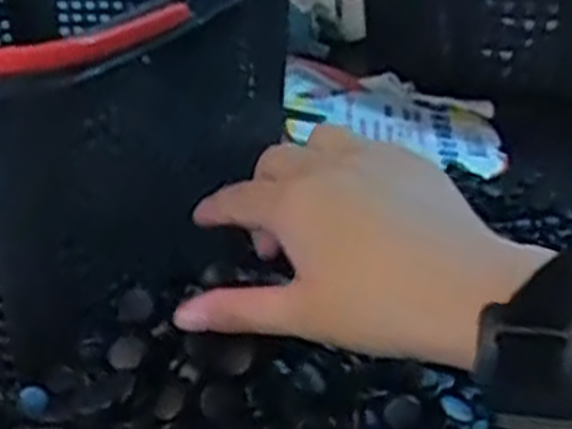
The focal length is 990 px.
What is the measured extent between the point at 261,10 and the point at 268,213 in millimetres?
271

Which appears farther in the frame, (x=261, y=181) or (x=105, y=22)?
(x=105, y=22)

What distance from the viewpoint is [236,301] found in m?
0.40

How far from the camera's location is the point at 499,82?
0.90 metres

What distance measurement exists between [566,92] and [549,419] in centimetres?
58.0

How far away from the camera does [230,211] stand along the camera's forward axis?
0.42 meters

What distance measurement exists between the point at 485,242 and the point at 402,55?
0.62m

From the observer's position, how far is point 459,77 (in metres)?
0.94

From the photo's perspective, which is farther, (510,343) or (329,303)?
(329,303)

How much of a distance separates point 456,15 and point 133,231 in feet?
1.72

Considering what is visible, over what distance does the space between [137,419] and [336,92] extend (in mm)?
498

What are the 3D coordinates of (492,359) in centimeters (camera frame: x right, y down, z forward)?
(6.9, 4.9, 33.8)

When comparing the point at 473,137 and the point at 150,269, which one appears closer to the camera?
the point at 150,269

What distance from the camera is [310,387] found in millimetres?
417

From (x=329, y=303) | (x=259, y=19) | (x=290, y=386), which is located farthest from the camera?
(x=259, y=19)

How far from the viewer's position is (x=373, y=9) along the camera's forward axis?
96.0 cm

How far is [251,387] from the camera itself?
1.362ft

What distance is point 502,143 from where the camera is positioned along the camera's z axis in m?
0.79

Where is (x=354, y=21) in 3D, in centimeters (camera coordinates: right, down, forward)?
(6.7, -19.2, 98.7)

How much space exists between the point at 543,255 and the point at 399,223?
0.05 meters

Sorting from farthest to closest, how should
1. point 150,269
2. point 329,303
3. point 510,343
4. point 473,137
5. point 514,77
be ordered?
point 514,77, point 473,137, point 150,269, point 329,303, point 510,343

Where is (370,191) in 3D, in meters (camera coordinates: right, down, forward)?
(0.033, -0.009, 0.390)

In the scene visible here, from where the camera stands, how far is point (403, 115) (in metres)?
0.83
